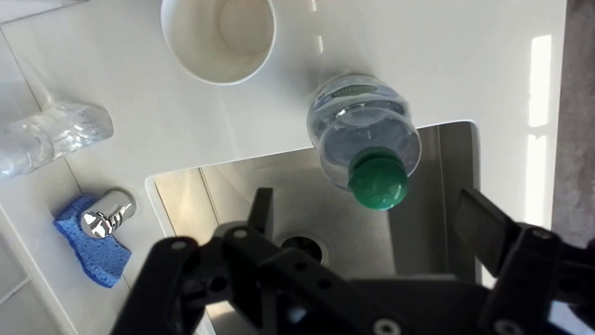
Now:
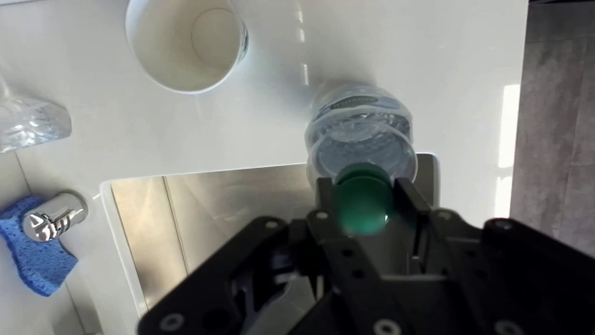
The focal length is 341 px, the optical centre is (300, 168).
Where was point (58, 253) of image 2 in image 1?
[113, 247]
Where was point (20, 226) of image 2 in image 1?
[79, 225]
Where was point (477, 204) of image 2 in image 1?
[520, 167]
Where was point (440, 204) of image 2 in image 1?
[482, 170]
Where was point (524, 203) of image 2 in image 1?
[559, 161]
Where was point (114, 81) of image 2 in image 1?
[147, 78]
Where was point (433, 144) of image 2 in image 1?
[471, 110]
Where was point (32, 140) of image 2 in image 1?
[79, 144]
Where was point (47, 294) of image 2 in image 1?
[110, 285]
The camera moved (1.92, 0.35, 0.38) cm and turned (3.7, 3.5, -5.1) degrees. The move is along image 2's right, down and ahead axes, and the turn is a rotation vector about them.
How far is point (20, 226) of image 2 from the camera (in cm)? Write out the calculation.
In image 1: (79, 225)
Lens distortion: small
Corrected for the turn = (79, 225) rotated by (-3.7, -3.5, 5.1) degrees = (40, 229)
Parallax in x = 40 - 20 = 20 px
Pixels from centre = 40 - 300 = -260 px
Depth = (focal length * move right - pixels from centre * move ahead) / parallax = (341 * 1.92 - (-260) * 0.38) / 20 = (654.72 - (-98.8)) / 20 = 753.52 / 20 = 37.7 cm
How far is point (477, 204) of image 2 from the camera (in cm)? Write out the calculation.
In image 1: (520, 167)
Lens distortion: small
Corrected for the turn = (520, 167) rotated by (-3.7, -3.5, 5.1) degrees = (491, 207)
Parallax in x = 491 - 477 = 14 px
Pixels from centre = 491 - 300 = 191 px
Depth = (focal length * move right - pixels from centre * move ahead) / parallax = (341 * 1.92 - 191 * 0.38) / 14 = (654.72 - 72.58) / 14 = 582.14 / 14 = 41.6 cm
